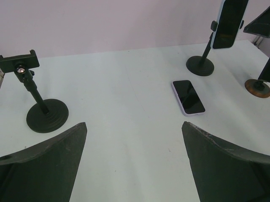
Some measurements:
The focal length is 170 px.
the empty black stand seen at (19, 63) left or right of hand: Left.
the empty black stand seen at (19, 63) offset from the jaw tips along pointing direction: 8.2 inches.
